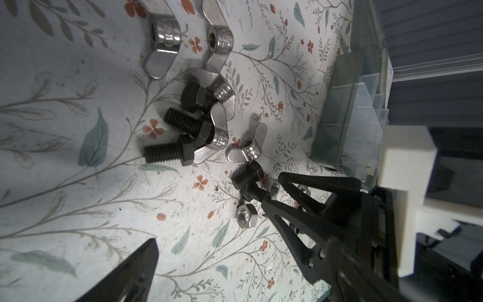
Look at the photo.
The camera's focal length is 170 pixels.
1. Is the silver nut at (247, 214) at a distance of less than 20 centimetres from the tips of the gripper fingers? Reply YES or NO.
YES
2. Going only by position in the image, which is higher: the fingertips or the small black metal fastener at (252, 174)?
the small black metal fastener at (252, 174)
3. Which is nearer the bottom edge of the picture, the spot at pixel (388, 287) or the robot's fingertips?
the spot at pixel (388, 287)
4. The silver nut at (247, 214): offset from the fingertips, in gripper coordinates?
1 centimetre right; 6 centimetres down; 8 centimetres forward
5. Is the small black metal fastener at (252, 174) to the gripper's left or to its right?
right
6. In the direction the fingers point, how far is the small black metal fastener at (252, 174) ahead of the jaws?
9 centimetres
